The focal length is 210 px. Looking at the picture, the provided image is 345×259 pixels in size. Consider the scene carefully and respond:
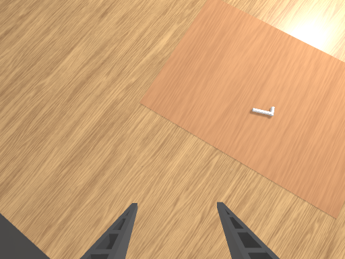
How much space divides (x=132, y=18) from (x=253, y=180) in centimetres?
40.4

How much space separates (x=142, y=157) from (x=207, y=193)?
13.2cm

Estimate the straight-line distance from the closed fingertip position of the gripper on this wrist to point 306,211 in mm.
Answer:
308

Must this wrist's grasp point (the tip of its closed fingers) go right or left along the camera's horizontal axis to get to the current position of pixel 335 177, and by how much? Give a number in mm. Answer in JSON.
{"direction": "right", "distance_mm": 286}

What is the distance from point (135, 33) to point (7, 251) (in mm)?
1083

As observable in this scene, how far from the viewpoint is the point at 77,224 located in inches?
14.43

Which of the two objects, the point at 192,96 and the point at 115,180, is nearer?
the point at 115,180

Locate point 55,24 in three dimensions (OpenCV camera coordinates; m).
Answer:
(-0.244, -0.219, 0.443)

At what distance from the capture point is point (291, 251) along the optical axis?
13.99 inches

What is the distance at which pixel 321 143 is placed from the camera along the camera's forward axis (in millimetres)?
389

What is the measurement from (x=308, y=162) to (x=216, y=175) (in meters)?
0.168

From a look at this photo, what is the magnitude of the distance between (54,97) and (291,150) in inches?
18.02

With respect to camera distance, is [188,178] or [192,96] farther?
[192,96]

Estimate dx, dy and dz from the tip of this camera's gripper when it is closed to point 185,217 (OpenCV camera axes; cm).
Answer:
(1.9, 8.9, 19.0)

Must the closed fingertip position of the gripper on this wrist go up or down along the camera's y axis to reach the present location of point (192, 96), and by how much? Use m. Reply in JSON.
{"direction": "up", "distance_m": 0.128}

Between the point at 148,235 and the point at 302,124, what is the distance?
344 millimetres

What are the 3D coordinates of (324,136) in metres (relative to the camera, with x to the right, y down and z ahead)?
(0.282, 0.013, 0.391)

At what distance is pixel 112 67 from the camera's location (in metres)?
0.423

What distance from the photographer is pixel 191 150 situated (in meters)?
0.390

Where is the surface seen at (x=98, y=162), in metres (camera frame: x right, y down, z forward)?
(-0.136, 0.060, 0.387)

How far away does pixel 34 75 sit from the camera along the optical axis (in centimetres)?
42.1

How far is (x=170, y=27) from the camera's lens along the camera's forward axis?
1.440 ft

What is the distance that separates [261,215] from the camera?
367 mm

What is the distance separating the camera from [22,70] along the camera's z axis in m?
0.423
